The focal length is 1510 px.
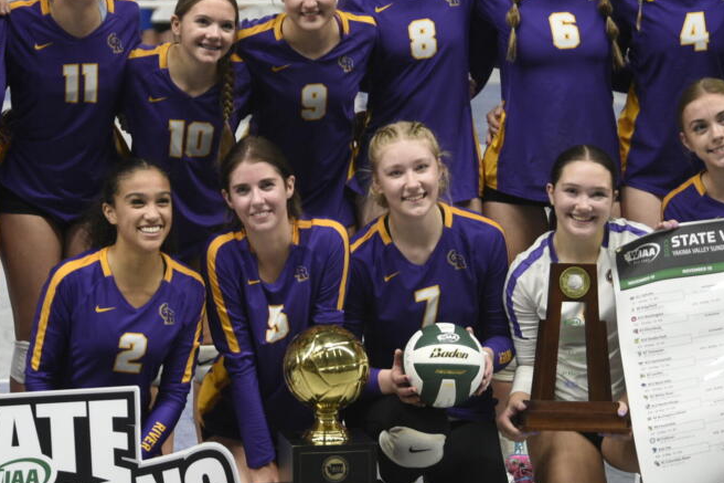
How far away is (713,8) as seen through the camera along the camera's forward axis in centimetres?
459

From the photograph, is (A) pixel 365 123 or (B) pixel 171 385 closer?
(B) pixel 171 385

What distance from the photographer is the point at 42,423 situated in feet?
12.1

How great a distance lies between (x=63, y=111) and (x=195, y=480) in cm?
120

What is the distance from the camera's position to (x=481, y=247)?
420 centimetres

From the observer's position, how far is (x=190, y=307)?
4078 mm

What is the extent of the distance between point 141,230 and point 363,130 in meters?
1.07

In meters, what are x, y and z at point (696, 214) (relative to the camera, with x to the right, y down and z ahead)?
(0.93, -0.07, 4.24)

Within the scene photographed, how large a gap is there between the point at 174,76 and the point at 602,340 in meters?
1.44

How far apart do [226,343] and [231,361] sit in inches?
2.1

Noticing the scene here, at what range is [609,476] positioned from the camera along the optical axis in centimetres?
488

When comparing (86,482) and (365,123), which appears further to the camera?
(365,123)

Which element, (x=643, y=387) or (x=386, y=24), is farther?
(x=386, y=24)

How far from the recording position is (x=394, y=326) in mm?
4217

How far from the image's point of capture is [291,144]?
4.57 m

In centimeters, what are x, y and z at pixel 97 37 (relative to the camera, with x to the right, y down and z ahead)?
(-76, -59, 432)

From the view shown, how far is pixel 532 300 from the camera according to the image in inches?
163

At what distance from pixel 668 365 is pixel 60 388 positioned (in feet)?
5.30

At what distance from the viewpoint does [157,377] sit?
4.17 metres

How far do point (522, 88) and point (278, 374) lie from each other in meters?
1.17

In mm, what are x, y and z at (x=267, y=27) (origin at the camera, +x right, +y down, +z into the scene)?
(-283, -643, 4508)
